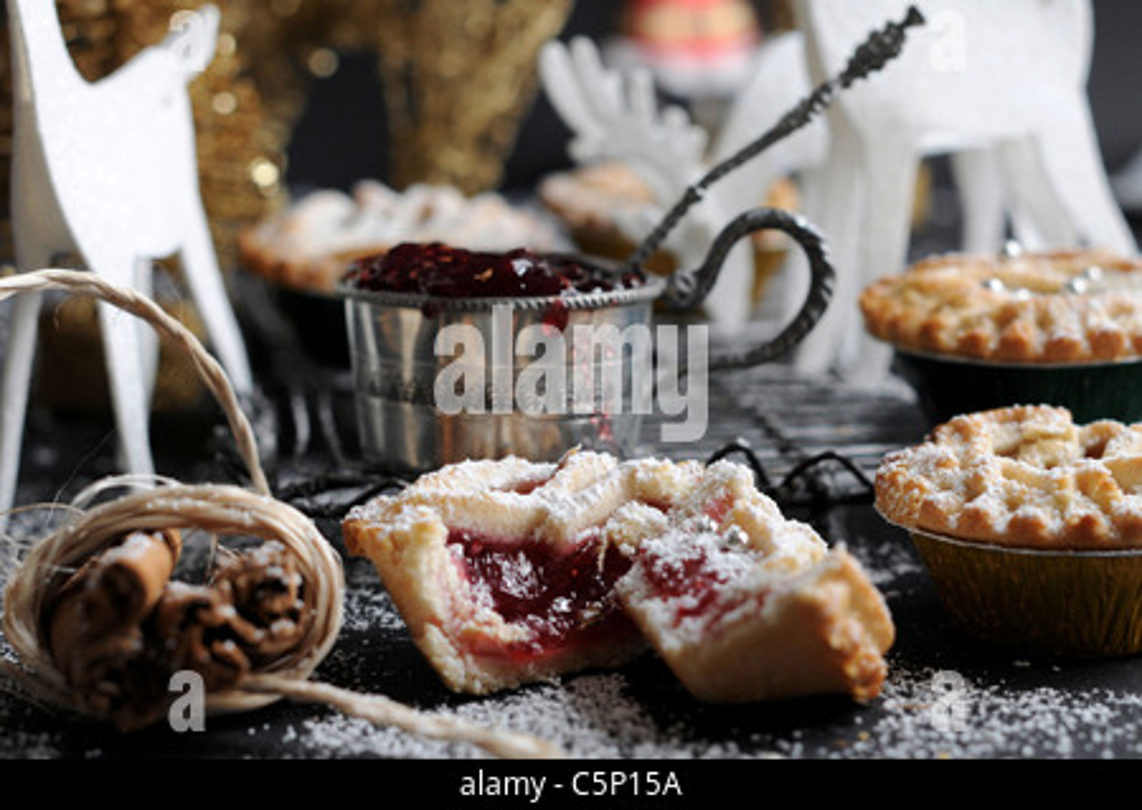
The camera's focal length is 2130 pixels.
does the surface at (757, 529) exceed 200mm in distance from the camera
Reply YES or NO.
YES
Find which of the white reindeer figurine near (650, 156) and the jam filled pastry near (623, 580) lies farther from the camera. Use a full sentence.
Of the white reindeer figurine near (650, 156) and the jam filled pastry near (623, 580), the camera is farther from the white reindeer figurine.
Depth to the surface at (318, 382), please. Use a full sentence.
The distance between the lens and the surface at (318, 382) is 613mm.
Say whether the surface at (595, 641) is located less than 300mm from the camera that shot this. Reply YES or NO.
NO
